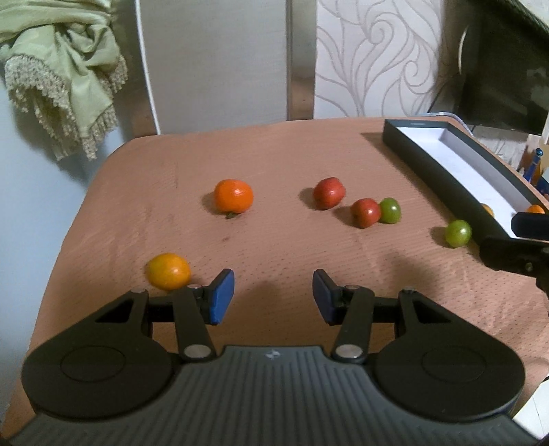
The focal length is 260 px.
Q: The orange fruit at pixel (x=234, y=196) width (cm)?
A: roughly 4.2 centimetres
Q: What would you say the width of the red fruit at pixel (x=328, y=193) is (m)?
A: roughly 0.037 metres
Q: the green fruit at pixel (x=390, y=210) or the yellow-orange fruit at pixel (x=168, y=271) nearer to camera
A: the yellow-orange fruit
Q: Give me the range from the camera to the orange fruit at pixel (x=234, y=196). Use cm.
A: roughly 25.7 centimetres
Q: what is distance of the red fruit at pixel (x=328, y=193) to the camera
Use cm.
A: roughly 26.5 centimetres
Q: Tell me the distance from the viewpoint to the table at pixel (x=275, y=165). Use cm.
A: roughly 35.3 centimetres
